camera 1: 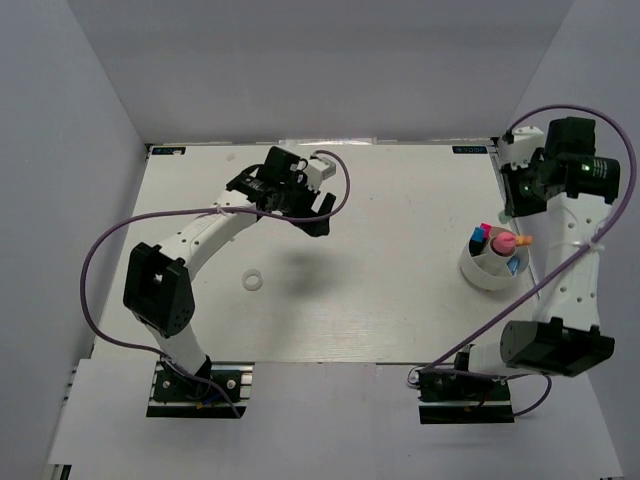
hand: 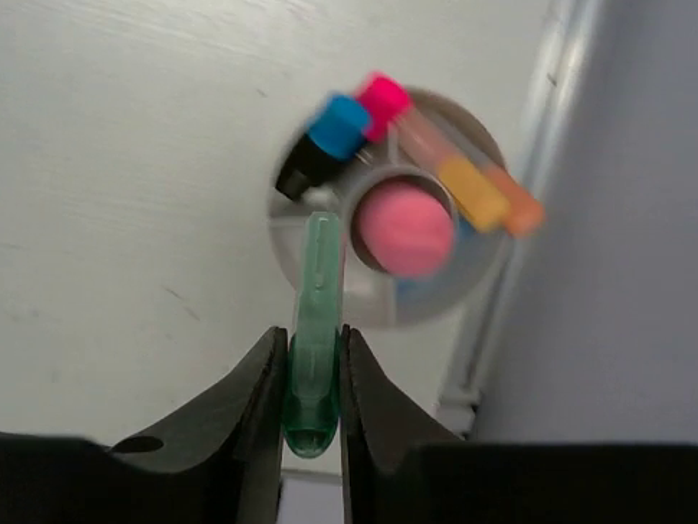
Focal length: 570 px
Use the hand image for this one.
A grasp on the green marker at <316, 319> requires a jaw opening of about 1.1 centimeters.
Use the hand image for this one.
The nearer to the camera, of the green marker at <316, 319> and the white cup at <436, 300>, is the green marker.
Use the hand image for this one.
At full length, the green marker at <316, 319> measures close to 6.4 centimeters.
